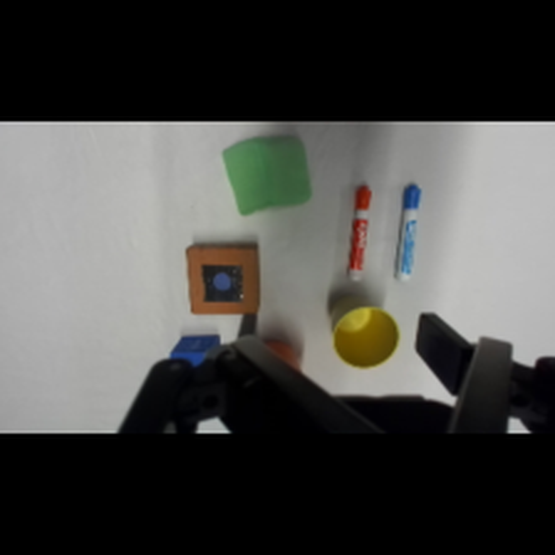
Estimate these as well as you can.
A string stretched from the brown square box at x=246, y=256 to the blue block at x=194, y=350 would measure 15.0 centimeters.
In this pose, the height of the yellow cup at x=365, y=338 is 7.7 centimeters.
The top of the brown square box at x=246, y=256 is 4.1 centimeters above the table.
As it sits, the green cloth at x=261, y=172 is 2.8 centimeters tall.
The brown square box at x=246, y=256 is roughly 9.0 centimeters across.
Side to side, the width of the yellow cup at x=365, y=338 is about 9.2 centimeters.
